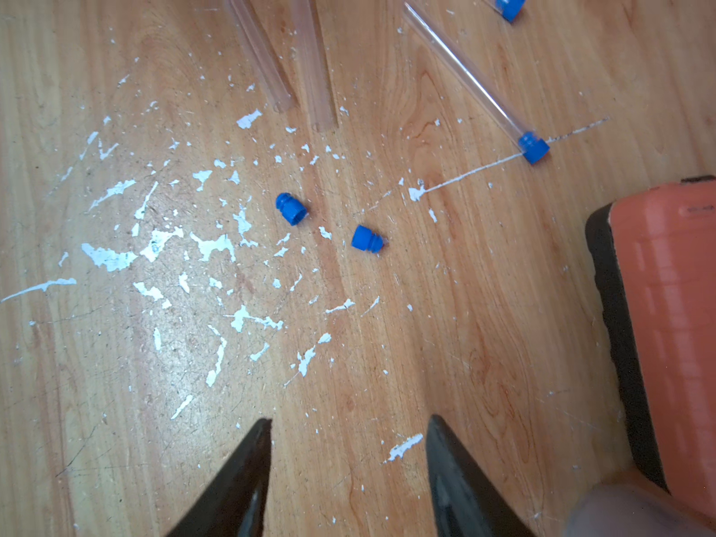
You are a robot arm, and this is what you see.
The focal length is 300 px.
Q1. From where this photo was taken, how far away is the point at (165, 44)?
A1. ~0.229 m.

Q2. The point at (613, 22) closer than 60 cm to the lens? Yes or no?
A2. Yes.

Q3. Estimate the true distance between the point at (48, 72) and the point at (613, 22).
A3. ~0.466 m.

